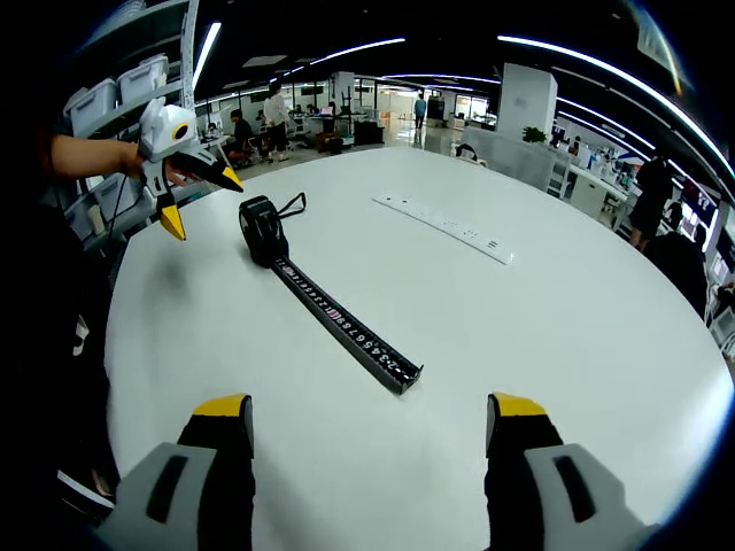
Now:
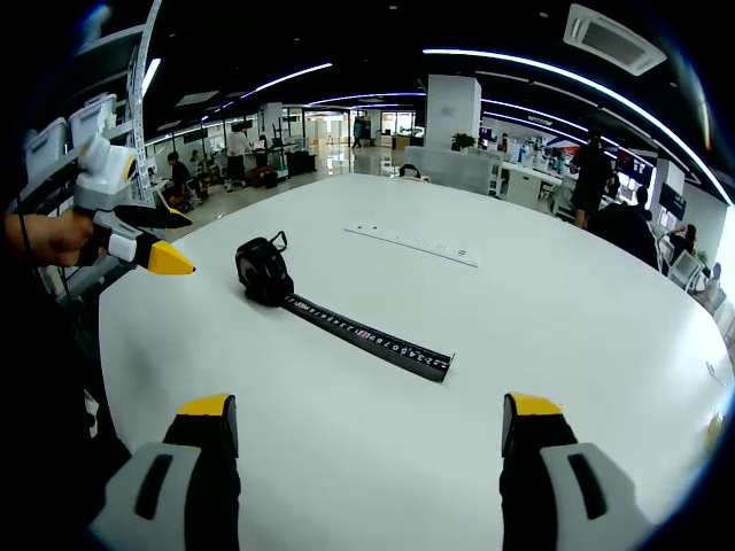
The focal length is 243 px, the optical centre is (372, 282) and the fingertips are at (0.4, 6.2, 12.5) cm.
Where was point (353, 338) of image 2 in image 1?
[322, 316]
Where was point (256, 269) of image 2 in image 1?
[249, 227]
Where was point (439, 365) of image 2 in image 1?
[401, 374]
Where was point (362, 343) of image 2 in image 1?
[328, 324]
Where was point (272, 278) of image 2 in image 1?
[264, 238]
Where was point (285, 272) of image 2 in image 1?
[280, 233]
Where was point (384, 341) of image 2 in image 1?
[351, 327]
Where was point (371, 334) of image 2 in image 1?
[341, 316]
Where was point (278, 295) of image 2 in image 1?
[269, 256]
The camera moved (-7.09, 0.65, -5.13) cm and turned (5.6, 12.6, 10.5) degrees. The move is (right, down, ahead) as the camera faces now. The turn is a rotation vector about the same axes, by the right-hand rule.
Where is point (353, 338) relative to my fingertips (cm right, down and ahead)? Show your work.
Match in image 1: (322, 316)
Lens distortion: small
Without the rotation = (322, 316) rotated by (-5.6, -12.6, -10.5) degrees = (271, 359)
Shift in x = 271 - 353 = -82 px
Pixels from centre = 271 - 372 = -101 px
Depth = (focal length × move right - pixels from centre × move ahead) / shift = (243 × (-7.09) - (-101) × (-5.13)) / (-82) = (-1722.87 - 518.13) / (-82) = -2241 / (-82) = 27.3 cm
Right of the camera = (x - centre x) × depth / focal length = (353 - 372) × 27.3 / 243 = -2.1 cm
Down from the camera = (y - centre y) × depth / focal length = (338 - 282) × 27.3 / 243 = 6.3 cm
From the fingertips = (right, down, depth) - fingertips = (-2.1, 6.3, 27.3) - (0.4, 6.2, 12.5) = (-2.5, 0.1, 14.8) cm
Between the fingers? no
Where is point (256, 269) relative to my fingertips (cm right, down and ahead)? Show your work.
Match in image 1: (249, 227)
Lens distortion: too large to triangulate
Depth by eye ≈ 29.6 cm
Right of the camera ≈ -15.3 cm
Down from the camera ≈ -1.8 cm
From the fingertips = (right, down, depth) - fingertips = (-15.3, -1.8, 29.6) - (0.4, 6.2, 12.5) = (-15.7, -8.0, 17.1) cm
Between the fingers? no
